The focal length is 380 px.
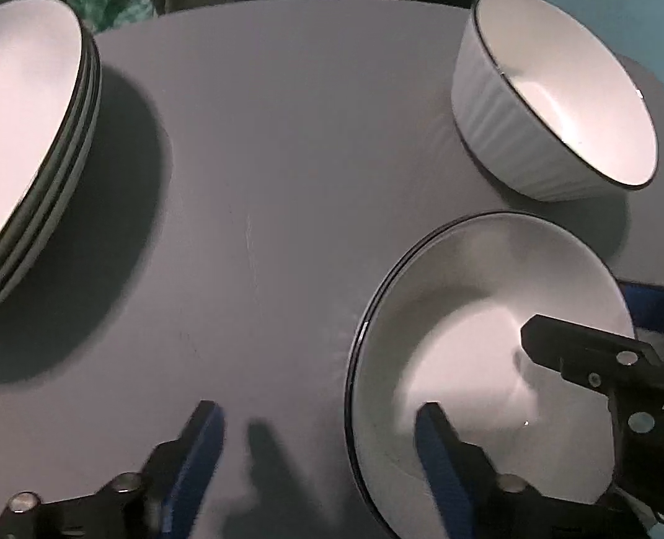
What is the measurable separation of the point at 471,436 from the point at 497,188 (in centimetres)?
12.0

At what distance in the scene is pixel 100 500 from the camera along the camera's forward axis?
0.199 feet

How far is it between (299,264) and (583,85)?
0.197 m

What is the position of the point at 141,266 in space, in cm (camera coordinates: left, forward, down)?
(7.9, 14.5, -0.3)

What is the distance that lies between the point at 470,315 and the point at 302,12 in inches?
7.37

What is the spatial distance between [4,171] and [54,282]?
0.074 meters

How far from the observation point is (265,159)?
162 mm

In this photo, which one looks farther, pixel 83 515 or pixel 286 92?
pixel 286 92

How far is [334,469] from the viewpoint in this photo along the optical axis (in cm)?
13.9

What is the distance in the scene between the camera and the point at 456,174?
0.576ft

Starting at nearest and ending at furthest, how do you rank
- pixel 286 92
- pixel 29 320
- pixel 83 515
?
1. pixel 83 515
2. pixel 29 320
3. pixel 286 92

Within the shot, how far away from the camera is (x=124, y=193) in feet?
0.492

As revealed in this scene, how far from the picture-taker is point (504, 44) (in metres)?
0.180

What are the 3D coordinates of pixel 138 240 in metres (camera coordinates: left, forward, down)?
(0.081, 0.147, -0.014)

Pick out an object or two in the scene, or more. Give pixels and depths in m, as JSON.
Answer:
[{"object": "grey oval table", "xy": [255, 202], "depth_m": 0.157}, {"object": "white ribbed bowl", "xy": [560, 103], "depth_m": 0.186}]

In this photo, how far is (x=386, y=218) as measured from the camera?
0.164 m

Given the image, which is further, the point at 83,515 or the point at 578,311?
the point at 578,311

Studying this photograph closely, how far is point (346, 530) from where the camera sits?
13.4 cm
